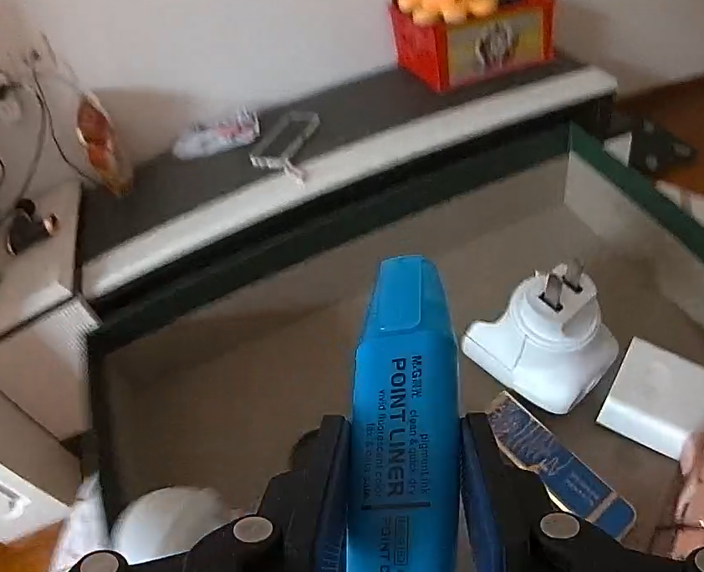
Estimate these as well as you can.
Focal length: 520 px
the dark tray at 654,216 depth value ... 22.4 cm
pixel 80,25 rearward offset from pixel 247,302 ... 59.4 cm
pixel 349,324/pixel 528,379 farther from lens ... Pixel 349,324
